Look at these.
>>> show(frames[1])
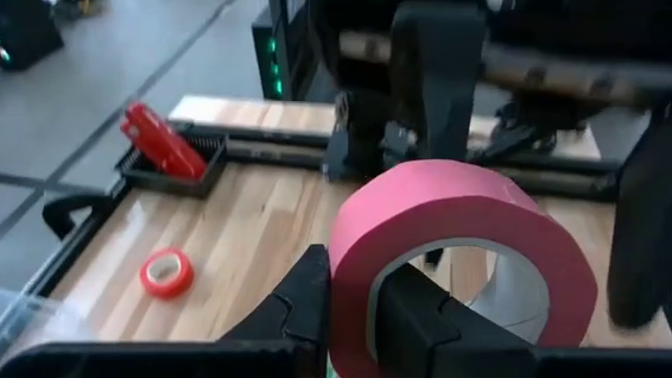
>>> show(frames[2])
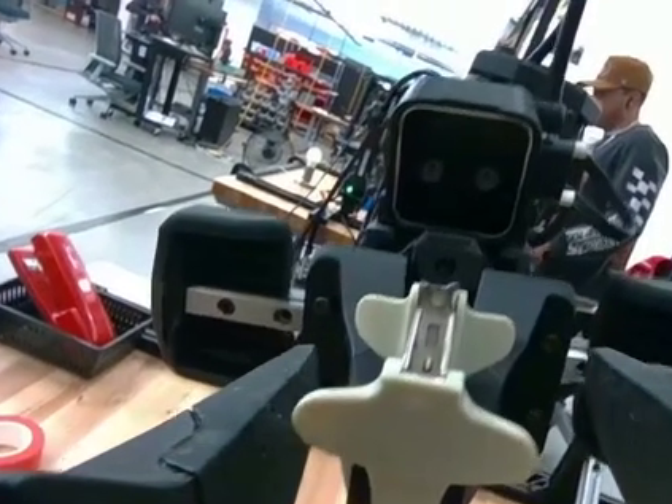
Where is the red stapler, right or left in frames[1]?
Left.
